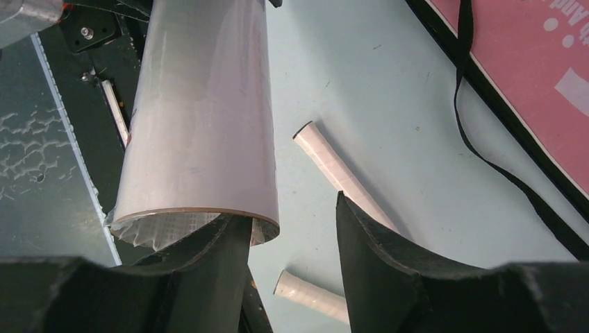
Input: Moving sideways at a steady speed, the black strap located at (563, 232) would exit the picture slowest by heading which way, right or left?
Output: Left
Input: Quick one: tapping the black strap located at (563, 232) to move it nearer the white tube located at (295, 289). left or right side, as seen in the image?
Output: Right
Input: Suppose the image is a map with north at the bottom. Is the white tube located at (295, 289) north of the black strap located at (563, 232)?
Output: Yes
